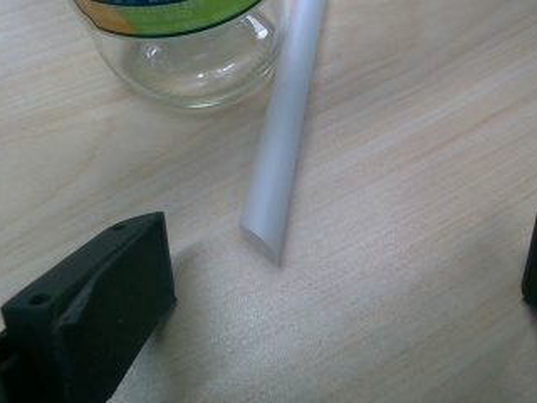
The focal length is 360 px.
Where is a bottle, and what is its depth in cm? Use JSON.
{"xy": [190, 49], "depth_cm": 10.5}
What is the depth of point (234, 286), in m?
0.095
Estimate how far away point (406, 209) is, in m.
0.106
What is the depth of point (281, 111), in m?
0.122
